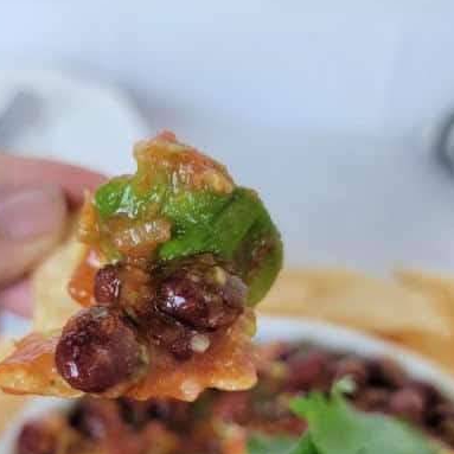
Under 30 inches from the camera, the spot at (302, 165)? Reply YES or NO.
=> YES.
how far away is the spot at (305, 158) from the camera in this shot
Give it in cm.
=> The spot at (305, 158) sits about 46.6 centimeters away.
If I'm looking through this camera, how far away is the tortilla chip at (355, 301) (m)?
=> Roughly 0.358 meters from the viewpoint.
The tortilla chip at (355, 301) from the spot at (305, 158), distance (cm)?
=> I'd say 11.8 centimeters.
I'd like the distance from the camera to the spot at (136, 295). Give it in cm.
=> The spot at (136, 295) sits about 20.7 centimeters away.
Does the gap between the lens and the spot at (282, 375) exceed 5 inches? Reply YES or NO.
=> YES.
